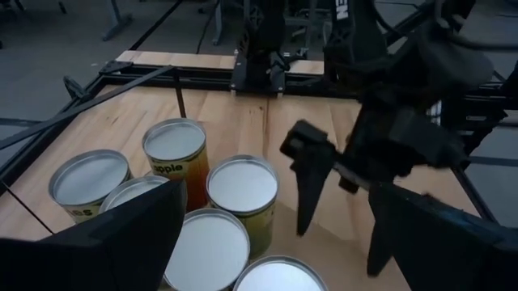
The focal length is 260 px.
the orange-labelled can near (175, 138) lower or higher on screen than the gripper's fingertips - higher
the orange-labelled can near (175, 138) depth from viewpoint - 28 centimetres
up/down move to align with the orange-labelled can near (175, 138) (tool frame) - 3 centimetres down
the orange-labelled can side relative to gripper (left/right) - left
